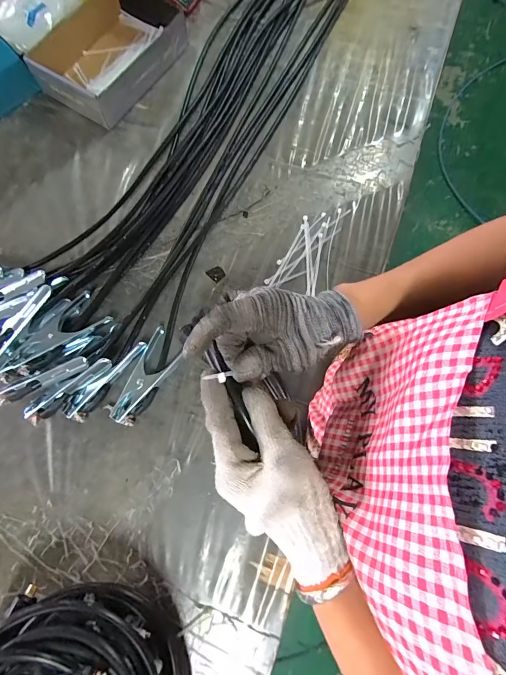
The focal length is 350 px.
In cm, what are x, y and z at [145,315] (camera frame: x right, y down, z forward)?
(-15.7, -3.4, 50.7)

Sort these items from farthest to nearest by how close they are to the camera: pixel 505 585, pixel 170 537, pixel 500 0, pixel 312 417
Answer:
1. pixel 500 0
2. pixel 170 537
3. pixel 312 417
4. pixel 505 585

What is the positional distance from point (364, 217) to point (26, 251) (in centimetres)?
53.1

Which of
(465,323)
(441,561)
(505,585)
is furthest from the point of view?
(465,323)

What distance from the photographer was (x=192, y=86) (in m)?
0.614

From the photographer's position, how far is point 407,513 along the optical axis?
0.683ft

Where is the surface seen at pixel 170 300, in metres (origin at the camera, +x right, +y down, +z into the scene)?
(-0.123, -0.057, 0.519)

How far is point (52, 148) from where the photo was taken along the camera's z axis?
582mm

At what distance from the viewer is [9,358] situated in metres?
0.448

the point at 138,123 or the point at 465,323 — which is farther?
the point at 138,123

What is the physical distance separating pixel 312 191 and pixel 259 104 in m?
0.208

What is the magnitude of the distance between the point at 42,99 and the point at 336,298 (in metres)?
0.682

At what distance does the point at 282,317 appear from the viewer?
26.9 centimetres

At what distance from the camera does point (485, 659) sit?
0.159 meters

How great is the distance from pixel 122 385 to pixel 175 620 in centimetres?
28.0

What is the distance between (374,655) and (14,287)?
0.526 meters

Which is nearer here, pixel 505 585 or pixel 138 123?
pixel 505 585

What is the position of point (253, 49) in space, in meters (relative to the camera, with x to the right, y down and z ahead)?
(0.000, -0.535, 0.623)

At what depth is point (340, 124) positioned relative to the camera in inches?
23.12

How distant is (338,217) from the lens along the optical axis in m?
0.550

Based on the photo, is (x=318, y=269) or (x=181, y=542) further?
(x=318, y=269)

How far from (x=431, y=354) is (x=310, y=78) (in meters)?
0.617

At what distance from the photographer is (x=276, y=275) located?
52.7 centimetres
